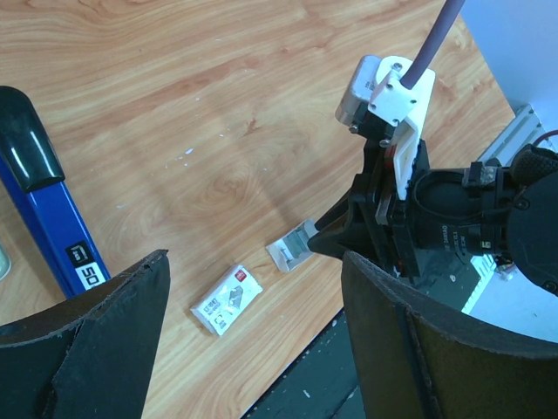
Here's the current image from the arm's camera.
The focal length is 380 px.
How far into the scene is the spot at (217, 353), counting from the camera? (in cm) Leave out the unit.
30.9

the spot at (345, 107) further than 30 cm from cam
nope

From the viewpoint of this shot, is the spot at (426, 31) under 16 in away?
nope

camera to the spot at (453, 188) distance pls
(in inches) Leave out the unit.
9.6

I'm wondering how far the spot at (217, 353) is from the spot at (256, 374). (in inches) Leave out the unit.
1.6

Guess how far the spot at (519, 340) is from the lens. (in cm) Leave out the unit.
7.3

